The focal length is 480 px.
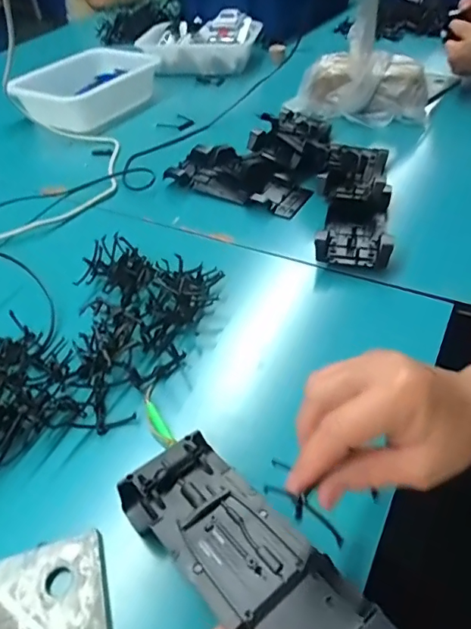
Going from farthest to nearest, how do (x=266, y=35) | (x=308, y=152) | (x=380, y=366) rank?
(x=266, y=35)
(x=308, y=152)
(x=380, y=366)

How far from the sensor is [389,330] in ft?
1.767

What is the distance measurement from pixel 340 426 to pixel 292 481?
0.046 metres

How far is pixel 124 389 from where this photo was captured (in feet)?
1.406

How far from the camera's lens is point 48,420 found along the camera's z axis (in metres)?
0.399

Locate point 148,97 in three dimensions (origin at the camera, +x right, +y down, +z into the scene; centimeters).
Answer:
(-16.9, -42.2, 93.7)

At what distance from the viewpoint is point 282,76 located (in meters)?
0.902

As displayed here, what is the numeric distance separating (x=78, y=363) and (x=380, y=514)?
0.290m

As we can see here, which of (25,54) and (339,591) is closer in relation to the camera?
(339,591)

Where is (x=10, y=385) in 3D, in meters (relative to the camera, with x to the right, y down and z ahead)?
(-0.184, 0.058, 0.395)

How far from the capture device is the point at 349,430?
25.7 centimetres

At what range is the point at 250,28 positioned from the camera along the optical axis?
3.345ft

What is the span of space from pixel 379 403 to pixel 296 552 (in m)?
0.109

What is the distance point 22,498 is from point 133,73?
31.45 inches

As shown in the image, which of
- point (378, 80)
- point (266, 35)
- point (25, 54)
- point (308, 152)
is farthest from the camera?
point (25, 54)

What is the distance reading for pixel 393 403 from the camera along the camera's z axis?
0.837ft

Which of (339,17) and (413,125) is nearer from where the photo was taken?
(413,125)

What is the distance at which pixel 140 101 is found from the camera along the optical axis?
3.081 feet

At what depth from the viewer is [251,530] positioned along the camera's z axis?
1.001 feet

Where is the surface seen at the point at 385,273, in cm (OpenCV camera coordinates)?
(15.5, -4.3, 50.0)

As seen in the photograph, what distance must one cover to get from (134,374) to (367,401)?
23.4 cm

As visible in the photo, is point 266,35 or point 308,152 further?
point 266,35
